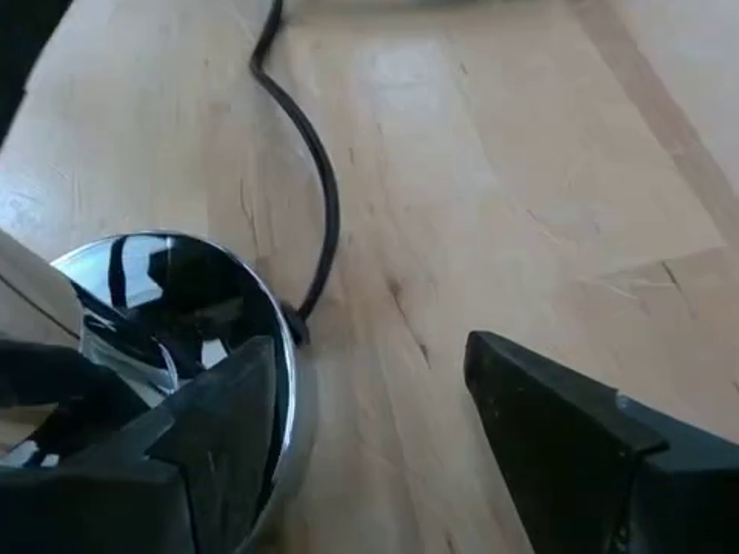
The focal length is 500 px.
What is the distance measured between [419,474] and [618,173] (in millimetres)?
95

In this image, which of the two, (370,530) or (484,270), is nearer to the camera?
(370,530)

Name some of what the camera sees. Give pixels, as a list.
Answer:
- black cord (328, 185)

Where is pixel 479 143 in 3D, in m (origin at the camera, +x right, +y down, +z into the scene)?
(0.032, -0.039, 0.152)

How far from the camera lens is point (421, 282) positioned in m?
0.132

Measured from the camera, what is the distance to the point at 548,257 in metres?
0.131

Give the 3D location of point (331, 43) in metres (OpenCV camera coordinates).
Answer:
(-0.014, -0.086, 0.185)

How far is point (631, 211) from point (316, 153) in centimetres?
8.9

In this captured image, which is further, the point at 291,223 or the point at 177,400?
the point at 291,223

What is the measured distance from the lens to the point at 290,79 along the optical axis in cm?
17.9

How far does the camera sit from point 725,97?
147mm

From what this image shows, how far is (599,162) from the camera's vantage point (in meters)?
0.143

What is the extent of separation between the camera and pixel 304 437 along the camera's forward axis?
4.62 inches

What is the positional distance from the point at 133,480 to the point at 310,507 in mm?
72

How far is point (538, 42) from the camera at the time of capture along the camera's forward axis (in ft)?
0.553

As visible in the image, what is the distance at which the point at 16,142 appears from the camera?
188 millimetres

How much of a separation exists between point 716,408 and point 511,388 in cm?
5.1

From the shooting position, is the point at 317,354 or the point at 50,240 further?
the point at 50,240
